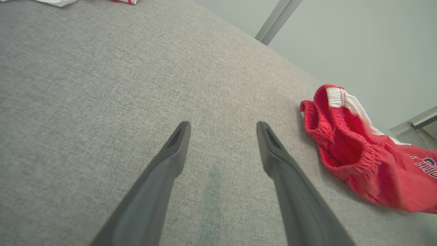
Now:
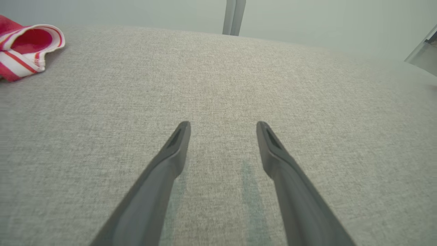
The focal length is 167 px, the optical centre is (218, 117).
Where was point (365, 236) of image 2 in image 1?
hidden
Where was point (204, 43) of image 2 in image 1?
[248, 42]
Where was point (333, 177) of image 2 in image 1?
[310, 161]
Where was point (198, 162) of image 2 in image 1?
[233, 112]
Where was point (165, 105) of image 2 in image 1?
[217, 70]
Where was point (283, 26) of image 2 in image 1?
[304, 59]
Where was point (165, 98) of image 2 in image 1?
[218, 66]
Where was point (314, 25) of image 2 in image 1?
[328, 69]
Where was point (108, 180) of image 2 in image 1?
[178, 96]
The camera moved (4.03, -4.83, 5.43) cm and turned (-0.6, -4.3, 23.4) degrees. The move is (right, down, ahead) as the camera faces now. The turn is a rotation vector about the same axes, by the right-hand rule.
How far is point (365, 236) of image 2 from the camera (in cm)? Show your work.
Same point in image 1: hidden, so can't triangulate
Estimated depth: about 10.6 cm
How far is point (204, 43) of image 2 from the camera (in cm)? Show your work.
Same point in image 1: (248, 42)
Lens distortion: small
Corrected for the turn = (248, 42) rotated by (0.6, 4.3, -23.4) degrees = (228, 31)
Shift in x = 228 - 204 = 24 px
Pixels from centre = 228 - 218 = 10 px
Depth = (focal length * move right - pixels from centre * move ahead) / shift = (167 * 4.03 - 10 * 5.43) / 24 = (673.01 - 54.3) / 24 = 618.71 / 24 = 25.8 cm
